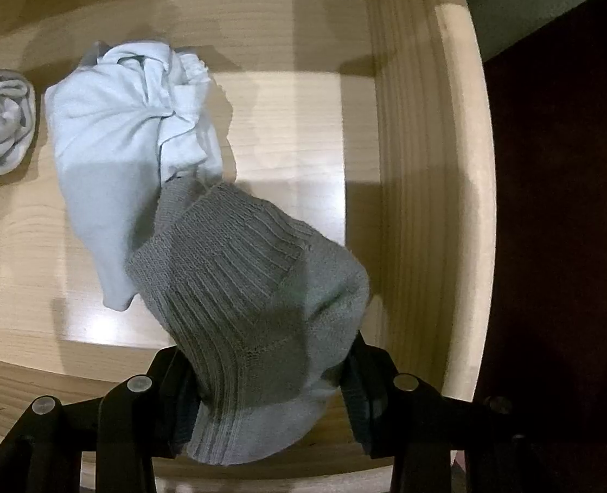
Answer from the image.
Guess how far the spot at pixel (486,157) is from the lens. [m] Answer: 0.087 meters
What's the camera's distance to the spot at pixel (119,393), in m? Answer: 0.067 meters
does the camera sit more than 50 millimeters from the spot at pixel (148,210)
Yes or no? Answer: yes
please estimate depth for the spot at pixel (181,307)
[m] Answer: 0.086 meters
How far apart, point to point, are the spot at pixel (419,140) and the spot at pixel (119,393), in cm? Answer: 12.6 centimeters
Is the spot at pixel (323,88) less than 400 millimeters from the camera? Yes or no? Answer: yes
